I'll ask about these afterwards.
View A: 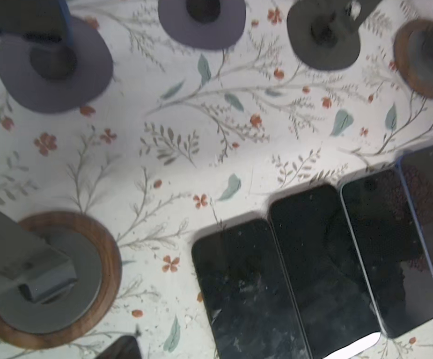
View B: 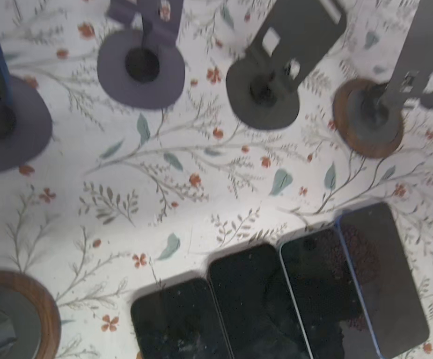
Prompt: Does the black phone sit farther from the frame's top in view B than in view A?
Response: yes

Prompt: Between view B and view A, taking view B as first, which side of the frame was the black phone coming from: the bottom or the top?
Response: the bottom

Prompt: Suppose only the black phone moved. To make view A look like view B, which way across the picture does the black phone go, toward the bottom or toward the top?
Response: toward the bottom

